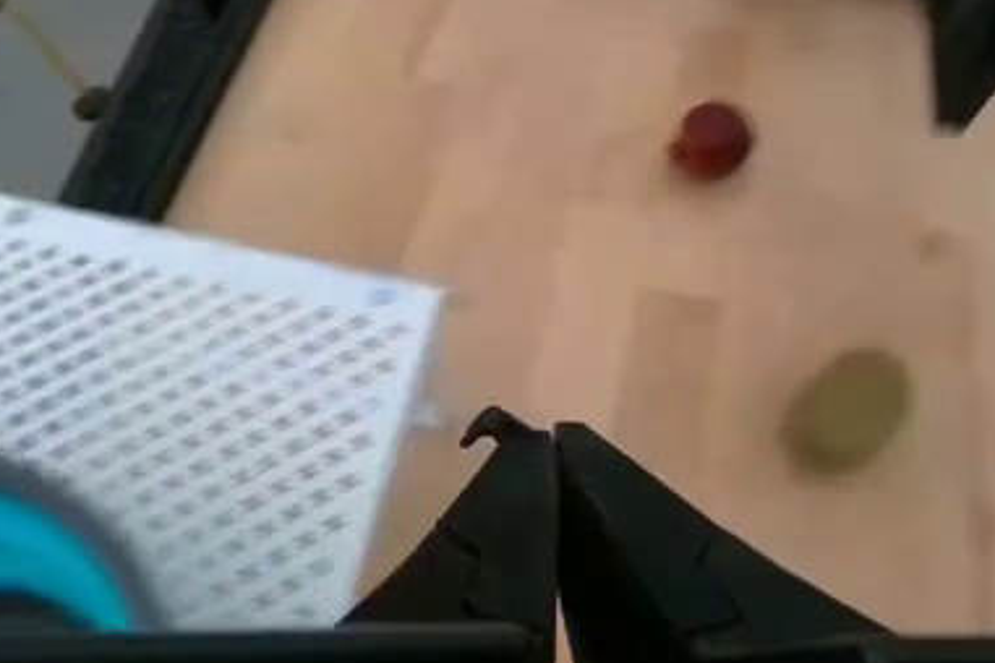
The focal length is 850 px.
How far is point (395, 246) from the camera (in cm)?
52.0
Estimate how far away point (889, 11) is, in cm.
59.0
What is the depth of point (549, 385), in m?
0.474
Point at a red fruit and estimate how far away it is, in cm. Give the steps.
Location: (711, 147)
Endpoints: (682, 170), (740, 113)
Size in pixels = sqrt((740 - 682)^2 + (170 - 113)^2) = 81 px
Actual size: about 4.7 cm
Distance = focal length * actual size / size in pixels = 850 * 4.7 / 81 = 49.3 cm
